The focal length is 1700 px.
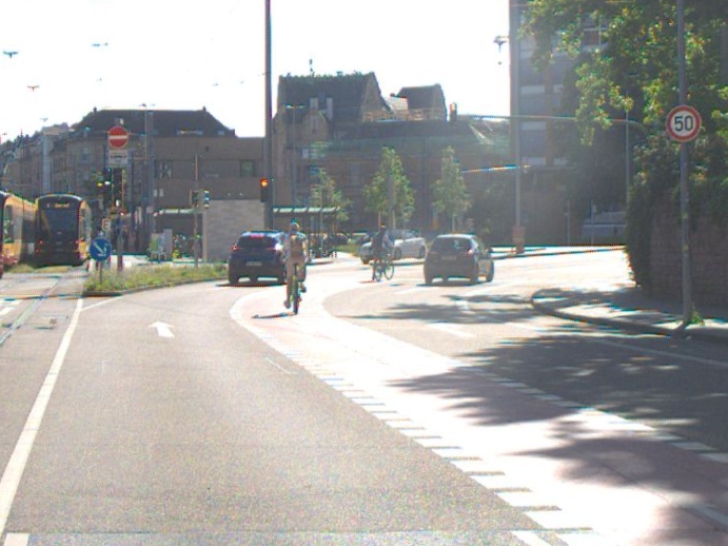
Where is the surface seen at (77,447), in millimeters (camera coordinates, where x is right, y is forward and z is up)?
(-2152, 12689, -1251)

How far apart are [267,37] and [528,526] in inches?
2091

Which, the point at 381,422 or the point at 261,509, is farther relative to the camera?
the point at 381,422

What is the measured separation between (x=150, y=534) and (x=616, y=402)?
8145 mm

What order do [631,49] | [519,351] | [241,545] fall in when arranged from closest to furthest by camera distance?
[241,545]
[519,351]
[631,49]

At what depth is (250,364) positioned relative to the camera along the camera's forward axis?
21555 millimetres

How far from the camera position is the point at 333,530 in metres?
9.20

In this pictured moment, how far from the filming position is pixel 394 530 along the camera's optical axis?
9207 millimetres

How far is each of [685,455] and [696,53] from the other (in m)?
40.3

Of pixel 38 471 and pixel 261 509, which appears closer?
pixel 261 509

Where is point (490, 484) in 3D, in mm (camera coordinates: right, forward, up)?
(793, 10897, -1272)

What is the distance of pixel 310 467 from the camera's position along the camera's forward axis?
38.2 feet

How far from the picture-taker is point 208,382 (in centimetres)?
1851

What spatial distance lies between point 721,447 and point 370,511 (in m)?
3.93

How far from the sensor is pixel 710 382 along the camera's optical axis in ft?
62.3

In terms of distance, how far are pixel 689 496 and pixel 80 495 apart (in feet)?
12.1

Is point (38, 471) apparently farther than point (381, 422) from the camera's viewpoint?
No

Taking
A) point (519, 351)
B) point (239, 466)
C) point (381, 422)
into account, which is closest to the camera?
point (239, 466)

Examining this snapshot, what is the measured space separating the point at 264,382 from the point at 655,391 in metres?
4.16

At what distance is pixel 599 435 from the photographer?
1361 cm

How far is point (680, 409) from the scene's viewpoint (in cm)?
1581

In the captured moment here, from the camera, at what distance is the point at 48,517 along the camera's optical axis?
31.4ft

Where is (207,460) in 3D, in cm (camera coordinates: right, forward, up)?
(-111, 1198, -126)
